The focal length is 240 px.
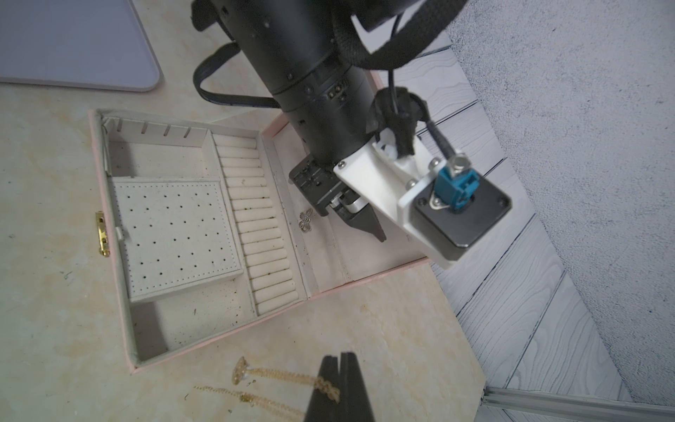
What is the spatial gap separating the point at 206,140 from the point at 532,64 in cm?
53.2

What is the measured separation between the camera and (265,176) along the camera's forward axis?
325 millimetres

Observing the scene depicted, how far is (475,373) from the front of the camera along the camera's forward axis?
0.551 meters

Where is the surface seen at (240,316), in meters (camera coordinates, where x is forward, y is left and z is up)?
(0.274, 0.108, -0.099)

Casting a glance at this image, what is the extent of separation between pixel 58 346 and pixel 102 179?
148 millimetres

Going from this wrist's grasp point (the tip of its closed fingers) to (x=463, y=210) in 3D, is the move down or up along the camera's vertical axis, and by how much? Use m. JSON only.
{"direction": "up", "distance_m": 0.057}

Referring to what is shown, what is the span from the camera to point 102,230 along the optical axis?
0.255 m

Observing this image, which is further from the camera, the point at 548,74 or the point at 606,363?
the point at 606,363

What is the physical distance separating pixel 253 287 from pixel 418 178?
21.7 centimetres

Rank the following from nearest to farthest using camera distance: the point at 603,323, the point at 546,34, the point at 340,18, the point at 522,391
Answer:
the point at 340,18
the point at 546,34
the point at 603,323
the point at 522,391

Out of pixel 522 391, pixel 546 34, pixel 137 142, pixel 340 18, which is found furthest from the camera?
pixel 522 391

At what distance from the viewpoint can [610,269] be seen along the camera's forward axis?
412mm

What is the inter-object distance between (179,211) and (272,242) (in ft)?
0.345

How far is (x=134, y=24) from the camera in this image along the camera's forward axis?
1.132ft

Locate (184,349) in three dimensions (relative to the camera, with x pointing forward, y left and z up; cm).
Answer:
(20.2, 12.8, -9.9)

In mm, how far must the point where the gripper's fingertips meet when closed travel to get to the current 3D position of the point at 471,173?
92

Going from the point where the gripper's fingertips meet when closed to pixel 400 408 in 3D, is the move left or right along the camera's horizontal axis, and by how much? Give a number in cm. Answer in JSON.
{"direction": "right", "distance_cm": 11.5}

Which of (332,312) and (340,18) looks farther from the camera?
(332,312)

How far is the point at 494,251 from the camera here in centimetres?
50.9

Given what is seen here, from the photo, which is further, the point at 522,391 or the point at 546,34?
the point at 522,391

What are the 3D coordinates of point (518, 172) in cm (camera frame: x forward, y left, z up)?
(46.0, -36.0, 9.6)

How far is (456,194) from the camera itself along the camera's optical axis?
10.3 cm

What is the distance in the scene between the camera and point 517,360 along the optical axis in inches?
20.61

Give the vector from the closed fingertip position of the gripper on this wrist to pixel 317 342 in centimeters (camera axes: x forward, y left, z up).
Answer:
(26.5, 2.5, -11.6)

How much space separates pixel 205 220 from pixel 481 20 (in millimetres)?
563

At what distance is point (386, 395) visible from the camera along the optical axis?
1.321 ft

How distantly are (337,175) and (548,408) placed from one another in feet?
2.187
